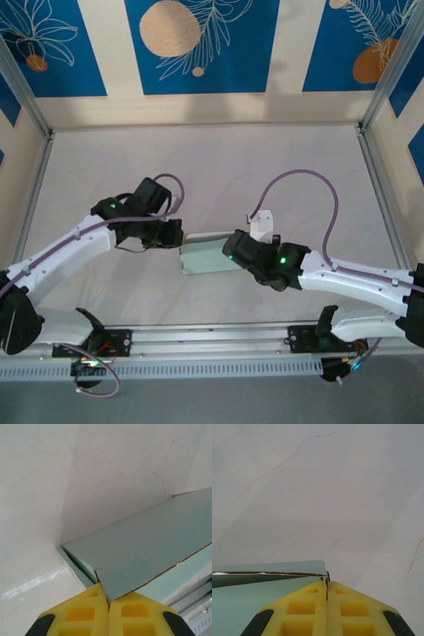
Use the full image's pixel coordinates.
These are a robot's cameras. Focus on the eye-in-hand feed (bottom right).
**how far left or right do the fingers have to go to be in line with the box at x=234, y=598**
Something like 4.5 in left.

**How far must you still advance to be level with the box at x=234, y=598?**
3.3 in or so.

